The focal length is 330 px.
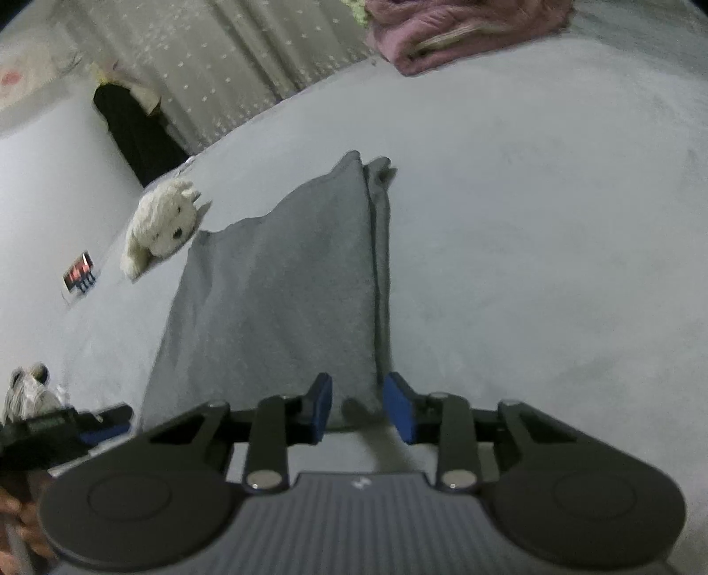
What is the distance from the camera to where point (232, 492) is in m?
0.049

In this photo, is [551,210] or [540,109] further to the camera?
[540,109]

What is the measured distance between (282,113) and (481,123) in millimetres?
849

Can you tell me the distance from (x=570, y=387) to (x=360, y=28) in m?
2.463

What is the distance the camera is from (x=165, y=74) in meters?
1.752

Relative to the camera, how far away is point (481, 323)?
184 millimetres

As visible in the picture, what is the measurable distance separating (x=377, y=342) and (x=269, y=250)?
148 millimetres

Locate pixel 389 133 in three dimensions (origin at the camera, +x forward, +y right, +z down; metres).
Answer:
(0.420, 0.040, -0.241)

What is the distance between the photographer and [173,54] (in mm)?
1634

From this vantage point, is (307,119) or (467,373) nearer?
(467,373)

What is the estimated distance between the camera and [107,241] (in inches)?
67.05

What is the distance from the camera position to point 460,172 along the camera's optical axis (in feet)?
0.941

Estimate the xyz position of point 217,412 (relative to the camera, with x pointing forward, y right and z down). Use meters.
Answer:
(0.083, -0.040, 0.030)

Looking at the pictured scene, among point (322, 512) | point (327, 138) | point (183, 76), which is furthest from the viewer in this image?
point (183, 76)

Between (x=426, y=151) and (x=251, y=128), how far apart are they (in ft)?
3.360

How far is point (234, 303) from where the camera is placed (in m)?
0.258

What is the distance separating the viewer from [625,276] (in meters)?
0.150

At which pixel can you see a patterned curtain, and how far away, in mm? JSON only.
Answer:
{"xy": [229, 57], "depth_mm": 1737}
